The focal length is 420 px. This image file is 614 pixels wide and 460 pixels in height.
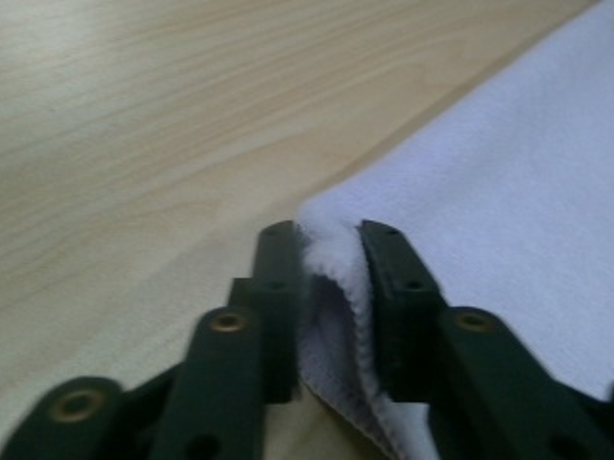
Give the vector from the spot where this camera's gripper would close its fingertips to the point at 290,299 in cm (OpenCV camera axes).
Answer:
(-0.7, 0.4, -4.3)

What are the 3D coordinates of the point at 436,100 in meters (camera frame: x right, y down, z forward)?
(0.055, -0.055, 0.180)

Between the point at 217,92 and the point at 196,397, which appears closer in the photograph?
the point at 196,397

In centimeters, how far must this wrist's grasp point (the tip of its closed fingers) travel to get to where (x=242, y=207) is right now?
3.0

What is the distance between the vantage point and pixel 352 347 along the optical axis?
3.32 inches

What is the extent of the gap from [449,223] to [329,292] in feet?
0.192

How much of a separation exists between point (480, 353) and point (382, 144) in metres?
0.108

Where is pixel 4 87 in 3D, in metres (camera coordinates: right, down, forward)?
(-0.093, -0.044, 0.123)

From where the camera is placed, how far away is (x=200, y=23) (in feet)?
0.536

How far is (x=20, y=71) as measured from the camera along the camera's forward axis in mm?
127

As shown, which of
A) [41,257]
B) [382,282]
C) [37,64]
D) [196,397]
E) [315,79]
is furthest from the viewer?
[315,79]

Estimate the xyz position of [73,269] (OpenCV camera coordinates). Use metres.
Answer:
(-0.059, 0.010, 0.102)

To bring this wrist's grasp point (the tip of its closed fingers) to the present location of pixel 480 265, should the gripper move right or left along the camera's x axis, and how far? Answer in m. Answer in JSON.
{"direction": "right", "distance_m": 0.044}

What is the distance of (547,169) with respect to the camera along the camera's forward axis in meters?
0.170

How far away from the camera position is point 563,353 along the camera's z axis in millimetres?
105

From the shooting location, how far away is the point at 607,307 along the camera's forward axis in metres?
0.125

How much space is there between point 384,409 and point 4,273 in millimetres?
93

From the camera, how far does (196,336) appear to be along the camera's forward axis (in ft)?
0.209

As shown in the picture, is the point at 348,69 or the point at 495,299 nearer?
the point at 495,299

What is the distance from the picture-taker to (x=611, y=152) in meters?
0.188

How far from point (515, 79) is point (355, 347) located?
16.7 centimetres

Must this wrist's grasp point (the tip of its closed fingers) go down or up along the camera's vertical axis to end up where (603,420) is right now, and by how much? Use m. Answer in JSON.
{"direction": "down", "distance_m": 0.019}

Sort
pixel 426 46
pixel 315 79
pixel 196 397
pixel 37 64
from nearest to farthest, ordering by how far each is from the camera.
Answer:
pixel 196 397 < pixel 37 64 < pixel 315 79 < pixel 426 46

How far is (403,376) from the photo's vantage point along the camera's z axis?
7.5 cm

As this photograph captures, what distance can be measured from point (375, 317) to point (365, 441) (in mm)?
27

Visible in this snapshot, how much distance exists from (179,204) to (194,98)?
1.73 inches

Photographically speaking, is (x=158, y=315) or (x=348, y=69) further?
(x=348, y=69)
